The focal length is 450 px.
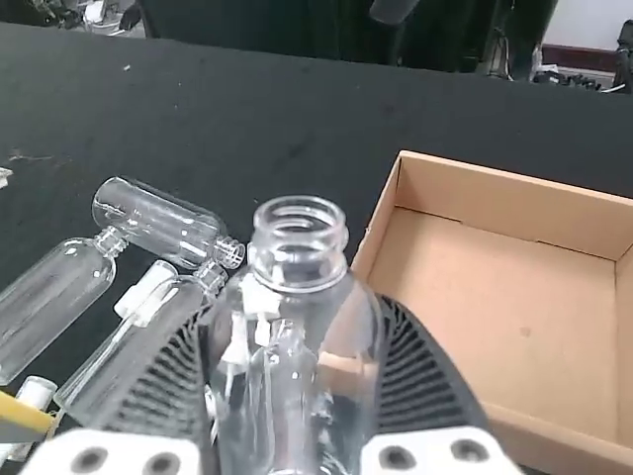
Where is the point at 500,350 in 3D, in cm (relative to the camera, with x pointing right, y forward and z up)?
(10.9, 26.0, -6.9)

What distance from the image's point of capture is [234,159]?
34.7 centimetres

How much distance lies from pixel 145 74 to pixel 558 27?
4.366 ft

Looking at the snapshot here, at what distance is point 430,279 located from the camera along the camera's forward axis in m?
0.286

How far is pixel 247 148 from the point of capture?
0.352m

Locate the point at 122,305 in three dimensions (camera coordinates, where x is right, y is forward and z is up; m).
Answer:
(-0.110, 0.263, -0.043)

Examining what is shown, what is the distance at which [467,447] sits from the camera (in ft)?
0.256

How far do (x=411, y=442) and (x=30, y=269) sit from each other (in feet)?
0.998

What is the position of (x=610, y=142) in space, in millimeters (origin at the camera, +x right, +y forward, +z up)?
(226, 340, 66)

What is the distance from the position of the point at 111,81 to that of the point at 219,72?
101 millimetres

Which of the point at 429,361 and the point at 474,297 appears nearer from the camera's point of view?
the point at 429,361

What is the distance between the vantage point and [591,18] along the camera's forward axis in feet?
4.173

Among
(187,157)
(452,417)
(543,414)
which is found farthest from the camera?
(187,157)

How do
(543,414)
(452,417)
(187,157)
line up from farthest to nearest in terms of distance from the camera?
(187,157)
(543,414)
(452,417)

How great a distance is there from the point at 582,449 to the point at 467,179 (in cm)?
15.7

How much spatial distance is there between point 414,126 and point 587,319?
0.602 feet

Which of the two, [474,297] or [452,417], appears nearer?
[452,417]

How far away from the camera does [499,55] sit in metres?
1.149

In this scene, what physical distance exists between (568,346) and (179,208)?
0.247 metres

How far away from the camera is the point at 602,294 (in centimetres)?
27.4

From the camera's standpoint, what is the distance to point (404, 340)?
0.105 meters

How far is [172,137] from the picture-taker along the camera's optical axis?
365 millimetres

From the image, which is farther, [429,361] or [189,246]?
[189,246]
